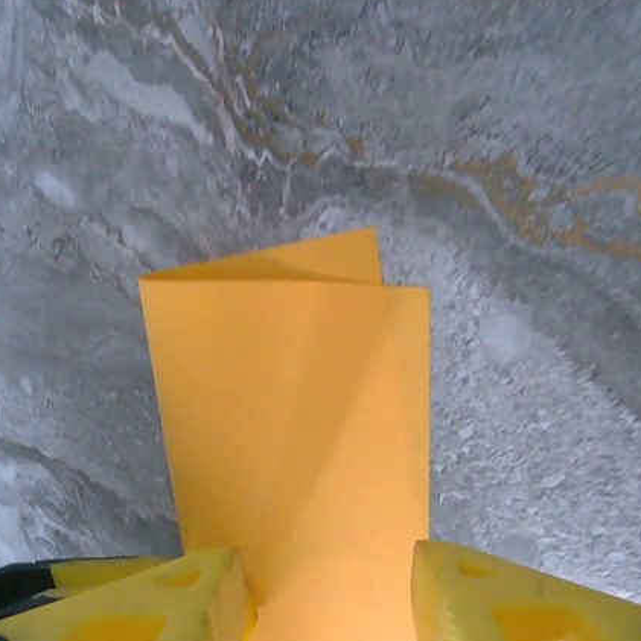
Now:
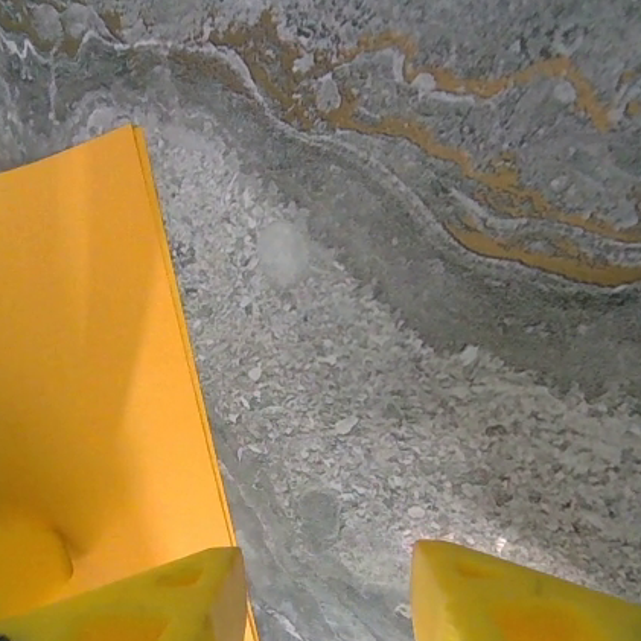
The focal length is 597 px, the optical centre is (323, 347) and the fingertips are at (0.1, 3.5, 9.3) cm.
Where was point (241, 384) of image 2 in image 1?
[450, 441]
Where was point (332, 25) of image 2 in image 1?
[570, 168]
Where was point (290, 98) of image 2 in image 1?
[524, 218]
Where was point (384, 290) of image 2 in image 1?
[601, 373]
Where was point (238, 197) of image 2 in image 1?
[465, 290]
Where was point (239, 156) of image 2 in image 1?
[470, 258]
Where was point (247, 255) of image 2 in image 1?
[469, 336]
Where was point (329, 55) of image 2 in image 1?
[565, 190]
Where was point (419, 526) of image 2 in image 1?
[619, 568]
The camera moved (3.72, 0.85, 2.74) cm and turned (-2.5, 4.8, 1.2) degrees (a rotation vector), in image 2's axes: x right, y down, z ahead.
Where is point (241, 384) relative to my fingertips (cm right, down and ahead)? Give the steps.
Same point in image 1: (450, 441)
Lens distortion: small
Corrected for the turn = (450, 441) rotated by (2.5, -4.8, -1.2) degrees = (400, 411)
Disparity in x = 400 - 241 = 159 px
Pixels from centre = 400 - 323 = 77 px
Depth = (focal length * move right - pixels from centre * move ahead) / disparity = (597 * 3.72 - 77 * 2.74) / 159 = (2220.84 - 210.98) / 159 = 2009.86 / 159 = 12.6 cm
Right of the camera = (x - centre x) * depth / focal length = (241 - 323) * 12.6 / 597 = -1.7 cm
Down from the camera = (y - centre y) * depth / focal length = (384 - 347) * 12.6 / 597 = 0.8 cm
From the fingertips = (right, down, depth) - fingertips = (-1.7, 0.8, 12.6) - (0.1, 3.5, 9.3) = (-1.8, -2.7, 3.3) cm
Would closing now pinch that exact spot? no
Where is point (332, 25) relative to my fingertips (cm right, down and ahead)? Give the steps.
Same point in image 1: (570, 168)
Lens distortion: small
Corrected for the turn = (570, 168) rotated by (2.5, -4.8, -1.2) degrees = (512, 141)
Disparity in x = 512 - 332 = 180 px
Pixels from centre = 512 - 323 = 189 px
Depth = (focal length * move right - pixels from centre * move ahead) / disparity = (597 * 3.72 - 189 * 2.74) / 180 = (2220.84 - 517.86) / 180 = 1702.98 / 180 = 9.5 cm
Right of the camera = (x - centre x) * depth / focal length = (332 - 323) * 9.5 / 597 = 0.1 cm
Down from the camera = (y - centre y) * depth / focal length = (25 - 347) * 9.5 / 597 = -5.1 cm
From the fingertips = (right, down, depth) - fingertips = (0.1, -5.1, 9.5) - (0.1, 3.5, 9.3) = (0.0, -8.6, 0.2) cm
Would closing now pinch that exact spot? no
